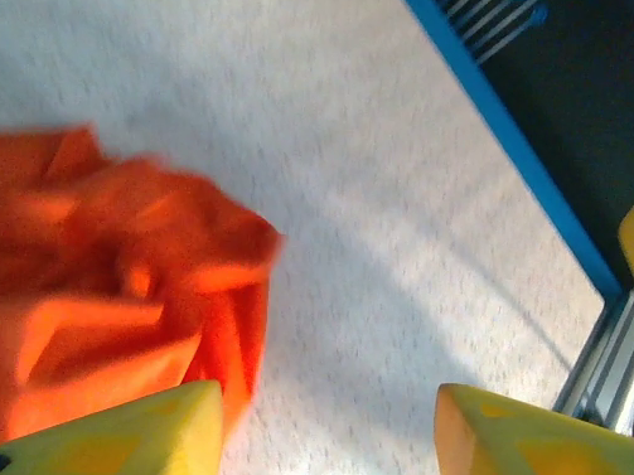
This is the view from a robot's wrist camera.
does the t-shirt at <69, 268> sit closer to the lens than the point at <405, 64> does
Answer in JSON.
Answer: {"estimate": true}
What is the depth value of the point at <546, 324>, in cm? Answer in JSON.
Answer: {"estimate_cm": 52.5}
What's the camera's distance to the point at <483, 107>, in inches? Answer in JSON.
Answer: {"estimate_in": 24.0}
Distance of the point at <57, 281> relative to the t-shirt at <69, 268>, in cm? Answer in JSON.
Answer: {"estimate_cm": 0.9}
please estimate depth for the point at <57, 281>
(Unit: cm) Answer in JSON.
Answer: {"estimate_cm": 26.6}
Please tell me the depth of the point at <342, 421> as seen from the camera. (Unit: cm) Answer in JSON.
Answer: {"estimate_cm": 36.0}
